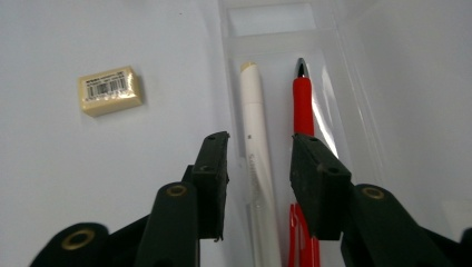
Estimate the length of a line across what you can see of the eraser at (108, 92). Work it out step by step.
True span ~ 2.5 cm
Opposite edges: (103, 71), (114, 112)
Span in the image = sqrt((114 - 103)**2 + (112 - 71)**2) = 42 px
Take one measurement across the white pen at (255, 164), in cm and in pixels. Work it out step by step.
True span ~ 1.2 cm
Opposite edges: (247, 166), (269, 163)
Span in the image = sqrt((269 - 247)**2 + (166 - 163)**2) = 22 px
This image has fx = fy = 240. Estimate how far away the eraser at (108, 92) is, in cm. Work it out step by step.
Distance = focal length * true span / span in the image = 240 * 2.5 / 42 = 14.3 cm
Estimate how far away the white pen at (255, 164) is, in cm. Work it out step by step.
Distance = focal length * true span / span in the image = 240 * 1.2 / 22 = 13.1 cm
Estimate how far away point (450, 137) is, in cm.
14.9
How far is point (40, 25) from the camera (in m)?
0.172
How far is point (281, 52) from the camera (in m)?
0.166
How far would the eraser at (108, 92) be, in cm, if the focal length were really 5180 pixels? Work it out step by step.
Distance = focal length * true span / span in the image = 5180 * 2.5 / 42 = 308.3 cm
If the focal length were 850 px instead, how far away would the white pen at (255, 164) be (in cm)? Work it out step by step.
Distance = focal length * true span / span in the image = 850 * 1.2 / 22 = 46.4 cm
